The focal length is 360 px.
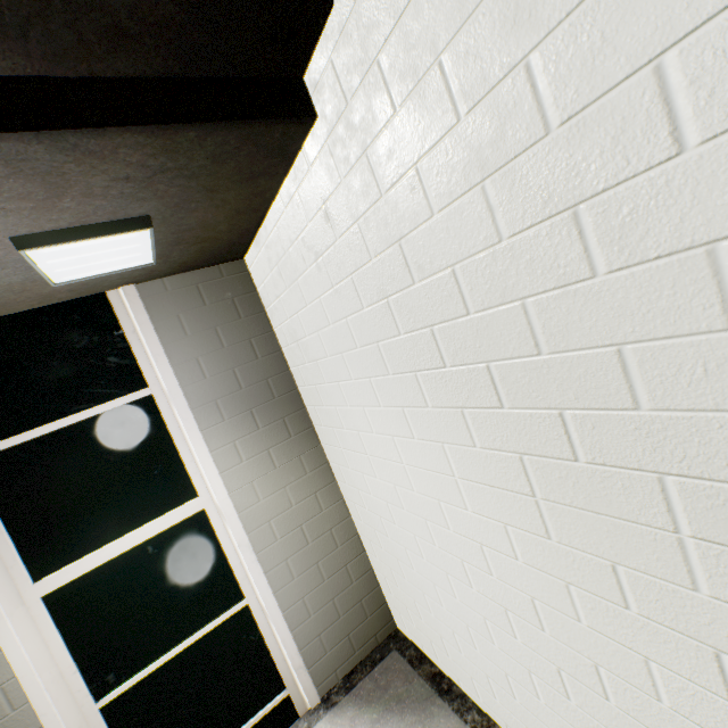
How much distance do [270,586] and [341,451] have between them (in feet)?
3.72

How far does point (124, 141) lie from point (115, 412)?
1.94 meters

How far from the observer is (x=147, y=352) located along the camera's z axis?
2.54 metres

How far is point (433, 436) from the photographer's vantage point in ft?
5.30

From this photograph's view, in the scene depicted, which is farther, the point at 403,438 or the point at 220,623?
the point at 220,623

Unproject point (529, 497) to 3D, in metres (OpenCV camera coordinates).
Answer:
(0.58, 0.47, 1.27)

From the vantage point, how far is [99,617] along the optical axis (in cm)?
237

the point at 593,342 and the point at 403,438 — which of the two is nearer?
the point at 593,342

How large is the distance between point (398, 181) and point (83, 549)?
9.48 ft

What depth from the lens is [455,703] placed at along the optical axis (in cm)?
239

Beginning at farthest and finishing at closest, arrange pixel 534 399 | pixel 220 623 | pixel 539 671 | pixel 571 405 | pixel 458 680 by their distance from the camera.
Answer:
1. pixel 220 623
2. pixel 458 680
3. pixel 539 671
4. pixel 534 399
5. pixel 571 405

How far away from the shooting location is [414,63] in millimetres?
1010

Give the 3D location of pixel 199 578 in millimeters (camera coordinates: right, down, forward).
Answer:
(-1199, 1564, 2654)

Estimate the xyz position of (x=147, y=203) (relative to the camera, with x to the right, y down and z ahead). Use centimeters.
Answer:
(-94, -70, 157)

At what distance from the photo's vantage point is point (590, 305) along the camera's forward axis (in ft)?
2.85

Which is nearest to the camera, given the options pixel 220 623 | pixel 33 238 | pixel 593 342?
pixel 593 342

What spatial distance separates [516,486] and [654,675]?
0.65 m

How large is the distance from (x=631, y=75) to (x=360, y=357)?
1430 millimetres

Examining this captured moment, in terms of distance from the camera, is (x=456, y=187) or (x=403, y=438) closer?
(x=456, y=187)

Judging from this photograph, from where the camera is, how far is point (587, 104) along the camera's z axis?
73 cm

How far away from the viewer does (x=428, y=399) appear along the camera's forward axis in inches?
60.9

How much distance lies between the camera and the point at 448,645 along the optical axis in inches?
93.4

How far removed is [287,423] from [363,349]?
131cm
